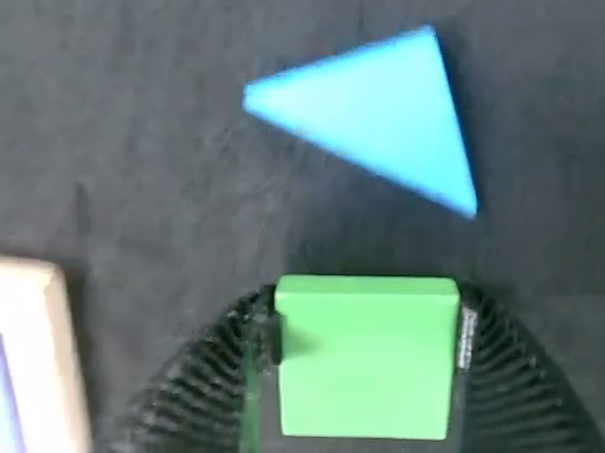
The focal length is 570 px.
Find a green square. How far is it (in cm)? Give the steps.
Location: (366, 367)
Edges: (280, 355), (455, 359)
Apparent size = √((455 - 280)² + (359 - 355)²) = 175 px
True size ≈ 3.7 cm
Depth = focal length × true size / apparent size = 570 × 3.7 / 175 = 12.1 cm
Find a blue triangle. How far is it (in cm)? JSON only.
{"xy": [370, 117], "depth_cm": 10.2}
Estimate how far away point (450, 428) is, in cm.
14.8
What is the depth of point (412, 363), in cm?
12.2
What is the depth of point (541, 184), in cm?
11.7
